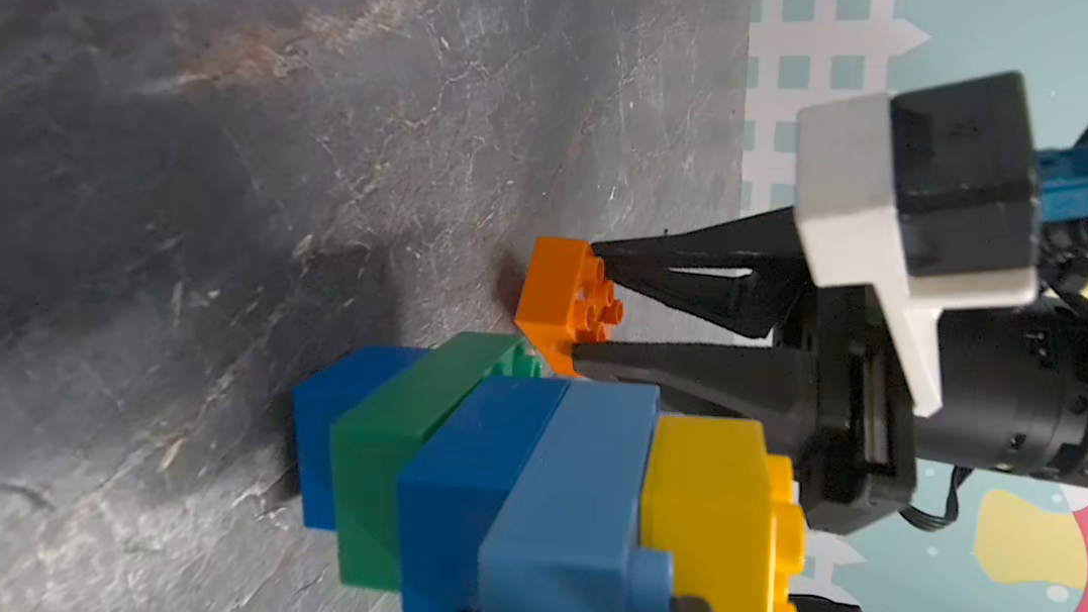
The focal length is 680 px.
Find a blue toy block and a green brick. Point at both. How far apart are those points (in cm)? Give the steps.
Blue toy block: at (460, 476), depth ~ 11.1 cm
Green brick: at (399, 417), depth ~ 13.0 cm
Difference in the image plane ~ 1.6 cm
Depth difference = 13.0 - 11.1 = 1.9 cm
Distance = sqrt(difference in the image plane**2 + depth difference**2) = sqrt(1.6**2 + 1.9**2) = 2.5 cm
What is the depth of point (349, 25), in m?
0.158
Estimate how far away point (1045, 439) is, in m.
0.214
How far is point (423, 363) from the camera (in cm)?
15.7
